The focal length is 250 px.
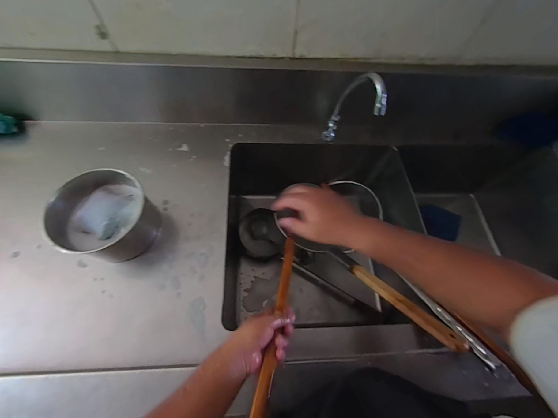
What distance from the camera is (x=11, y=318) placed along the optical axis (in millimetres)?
456

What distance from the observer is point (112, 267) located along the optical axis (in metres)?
0.518

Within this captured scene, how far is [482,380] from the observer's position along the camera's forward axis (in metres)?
0.466

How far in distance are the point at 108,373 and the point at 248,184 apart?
63.9 centimetres

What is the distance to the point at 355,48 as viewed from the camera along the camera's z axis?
1.894 feet

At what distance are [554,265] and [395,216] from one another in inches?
26.85

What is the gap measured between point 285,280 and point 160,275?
0.873 ft

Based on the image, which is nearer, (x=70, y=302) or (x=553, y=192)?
(x=70, y=302)

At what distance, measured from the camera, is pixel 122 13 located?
502 mm

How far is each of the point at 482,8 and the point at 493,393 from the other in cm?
79.9

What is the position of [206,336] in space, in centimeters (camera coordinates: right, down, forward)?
(-13.9, 24.6, 47.3)

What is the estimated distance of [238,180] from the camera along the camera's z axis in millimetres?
890

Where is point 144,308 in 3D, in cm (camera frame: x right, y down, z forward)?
(-27.0, 20.0, 48.8)

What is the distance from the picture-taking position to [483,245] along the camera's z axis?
92.6 cm

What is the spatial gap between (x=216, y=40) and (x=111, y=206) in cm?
43.1

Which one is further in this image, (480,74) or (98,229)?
(480,74)

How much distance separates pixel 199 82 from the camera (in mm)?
787

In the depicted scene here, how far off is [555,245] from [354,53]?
991mm

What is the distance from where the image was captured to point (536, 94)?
70.1cm

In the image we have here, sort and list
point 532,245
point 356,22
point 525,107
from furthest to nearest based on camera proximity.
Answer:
1. point 532,245
2. point 525,107
3. point 356,22

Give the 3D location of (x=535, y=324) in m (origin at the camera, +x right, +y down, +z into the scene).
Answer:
(0.261, 0.118, 0.255)

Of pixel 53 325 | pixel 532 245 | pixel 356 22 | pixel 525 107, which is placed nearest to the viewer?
pixel 53 325

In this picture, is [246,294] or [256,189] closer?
[246,294]
